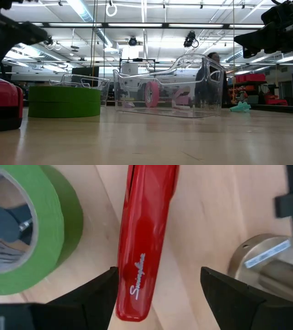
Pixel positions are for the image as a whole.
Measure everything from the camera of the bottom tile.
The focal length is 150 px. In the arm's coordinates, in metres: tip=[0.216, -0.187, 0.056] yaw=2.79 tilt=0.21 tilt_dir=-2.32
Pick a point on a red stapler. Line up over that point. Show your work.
Red stapler: pixel (144, 233)
Spot straight below the gripper: (159, 270)
Gap right in the image ≈ -0.012 m
Gap up in the image ≈ 0.030 m
Image right, in the arm's axes = (cos(yaw), sin(yaw)) = (cos(2.79), sin(2.79)) = (-0.939, 0.344)
Image up, in the arm's axes = (-sin(yaw), cos(yaw)) = (-0.344, -0.939)
Move = gap right × image right + gap up × image up = -0.012 × (-0.939, 0.344) + 0.030 × (-0.344, -0.939) = (0.001, -0.032) m
New position = tip + move = (0.216, -0.187) + (0.001, -0.032) = (0.217, -0.219) m
Length of the move = √(0.001² + (-0.032)²) = 0.032 m
Lined up before moving (within 0.02 m)? 0.032 ≥ 0.02, so no
